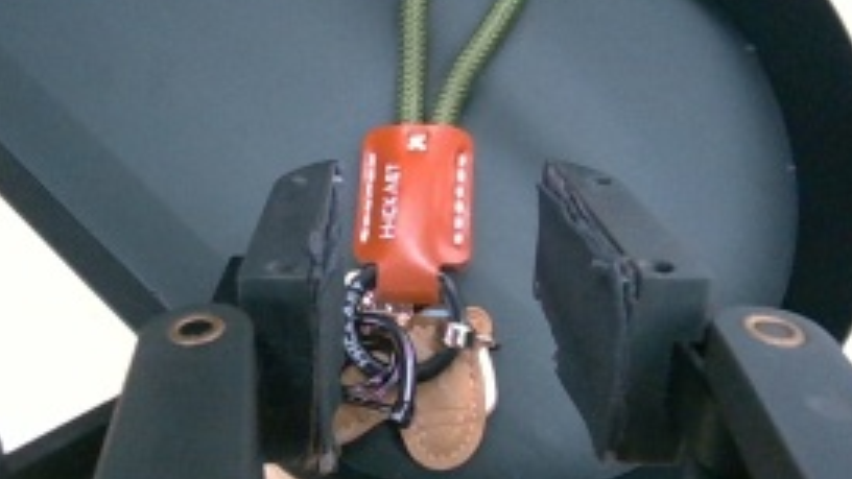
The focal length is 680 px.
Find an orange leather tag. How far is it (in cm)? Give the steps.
Position in the image: (415, 186)
Edges: (413, 126), (413, 302)
Size in the image = 302 - 126 = 176 px
Actual size ≈ 3.9 cm
Depth = focal length * actual size / size in the image = 680 * 3.9 / 176 = 15.1 cm
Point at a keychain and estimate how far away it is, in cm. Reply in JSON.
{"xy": [421, 339], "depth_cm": 15.0}
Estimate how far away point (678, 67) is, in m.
0.169
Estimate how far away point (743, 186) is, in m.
0.161
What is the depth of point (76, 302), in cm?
16.4
